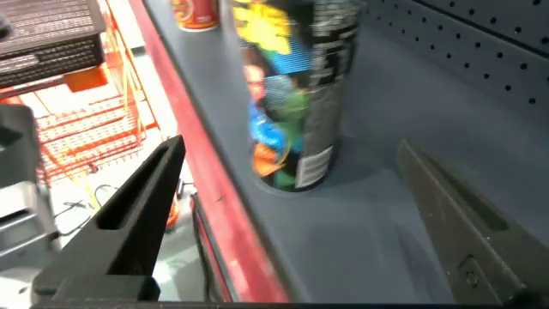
**Question:** Looking from the camera, how much further away is the spot at (x=83, y=201) than the spot at (x=212, y=79), in cm? Use a full sentence.
**Answer:** The distance from the camera to the spot at (x=83, y=201) minus the distance to the spot at (x=212, y=79) comes out to 95.0 cm.

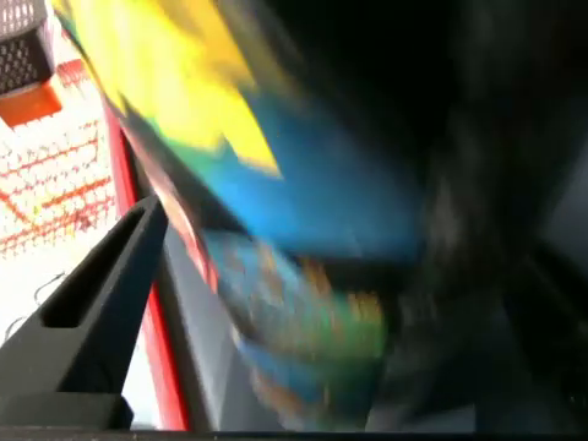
**Question:** Looking from the camera, how much further away is the spot at (x=506, y=379) than the spot at (x=83, y=282), in cm? Use a full sentence.
**Answer:** The distance from the camera to the spot at (x=506, y=379) minus the distance to the spot at (x=83, y=282) comes out to 4.9 cm.

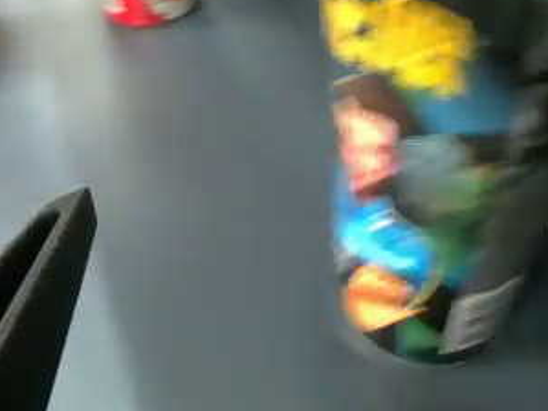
**Question:** Looking from the camera, how much further away is the spot at (x=81, y=33) than the spot at (x=493, y=292), in cm? Use a full sentence.
**Answer:** The distance from the camera to the spot at (x=81, y=33) minus the distance to the spot at (x=493, y=292) comes out to 21.9 cm.

